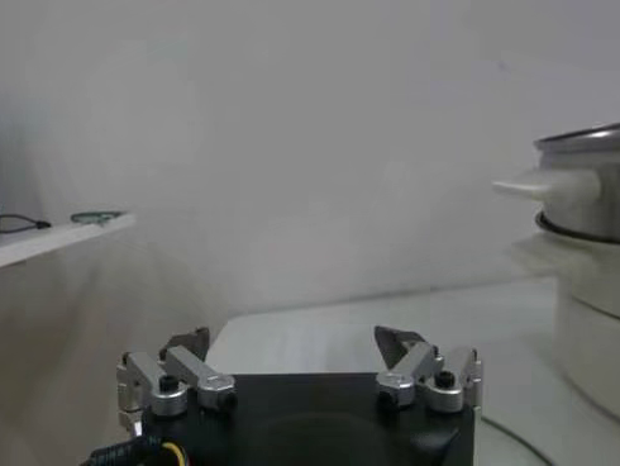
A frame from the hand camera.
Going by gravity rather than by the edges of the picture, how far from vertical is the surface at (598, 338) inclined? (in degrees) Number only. 2
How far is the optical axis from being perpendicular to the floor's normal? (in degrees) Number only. 10
